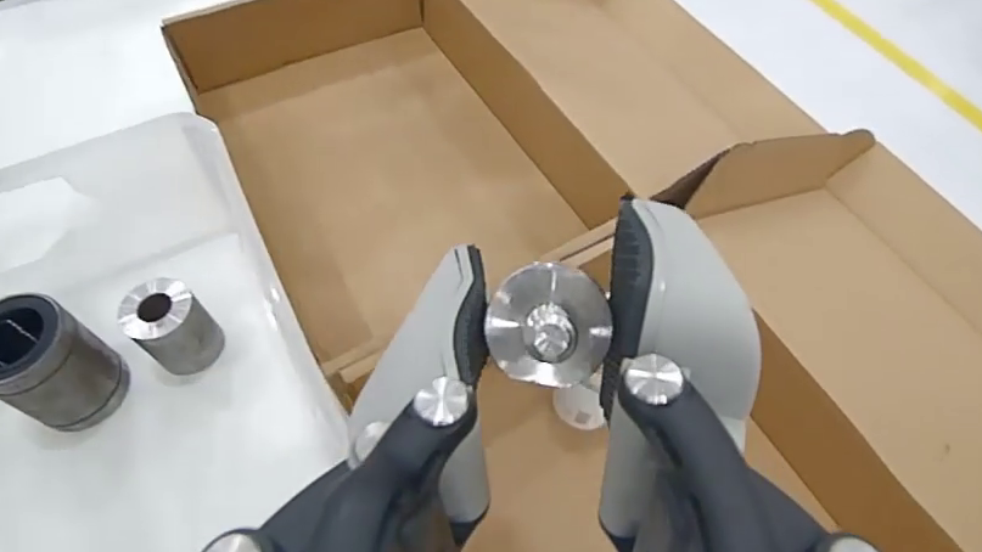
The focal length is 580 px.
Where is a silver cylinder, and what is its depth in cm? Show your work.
Location: (164, 319)
Edge pixels: (134, 289), (210, 364)
Span in pixels = √((210 - 134)² + (364 - 289)²) = 107 px
True span ≈ 6.0 cm
Distance from the camera = focal length · true span / span in pixels = 580 · 6.0 / 107 = 32.5 cm
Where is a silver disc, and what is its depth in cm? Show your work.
Location: (548, 319)
Edge pixels: (536, 383), (561, 265)
Span in pixels = √((561 - 536)² + (383 - 265)²) = 121 px
True span ≈ 2.3 cm
Distance from the camera = focal length · true span / span in pixels = 580 · 2.3 / 121 = 11.0 cm
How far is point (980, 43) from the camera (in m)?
1.962
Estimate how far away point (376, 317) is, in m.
0.377
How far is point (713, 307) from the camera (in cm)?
10.2
